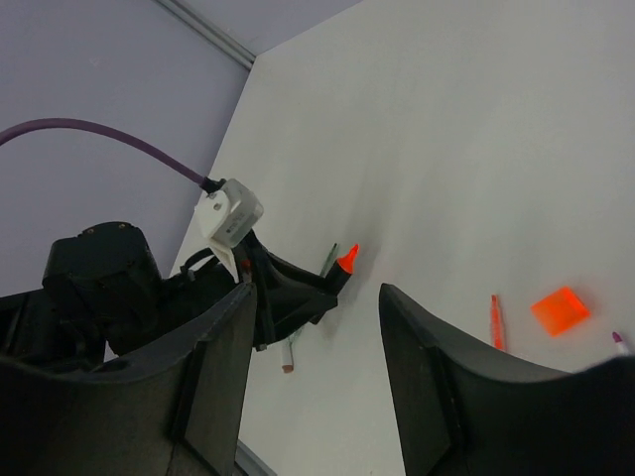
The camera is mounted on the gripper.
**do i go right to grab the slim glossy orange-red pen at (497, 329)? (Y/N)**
Y.

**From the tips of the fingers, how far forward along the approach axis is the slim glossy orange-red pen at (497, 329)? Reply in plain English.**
For the fingertips to be even with the slim glossy orange-red pen at (497, 329), the arm must advance 0.064 m.

